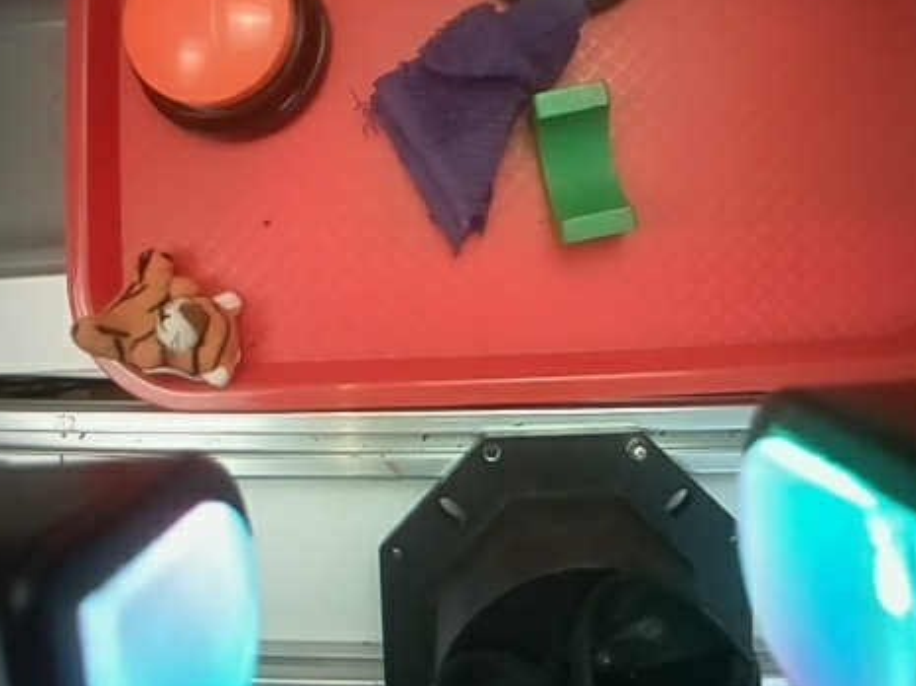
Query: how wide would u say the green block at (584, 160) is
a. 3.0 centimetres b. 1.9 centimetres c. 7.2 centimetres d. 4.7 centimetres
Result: a
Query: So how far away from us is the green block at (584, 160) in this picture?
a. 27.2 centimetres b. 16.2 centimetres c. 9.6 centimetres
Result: a
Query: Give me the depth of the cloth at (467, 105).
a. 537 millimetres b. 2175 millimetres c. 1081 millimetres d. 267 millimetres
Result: d
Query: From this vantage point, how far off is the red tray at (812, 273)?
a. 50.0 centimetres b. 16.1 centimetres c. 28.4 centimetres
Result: c
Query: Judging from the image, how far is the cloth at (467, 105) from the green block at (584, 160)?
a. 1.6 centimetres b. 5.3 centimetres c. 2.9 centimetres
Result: b
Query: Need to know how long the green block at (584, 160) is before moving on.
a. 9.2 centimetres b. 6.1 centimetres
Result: b
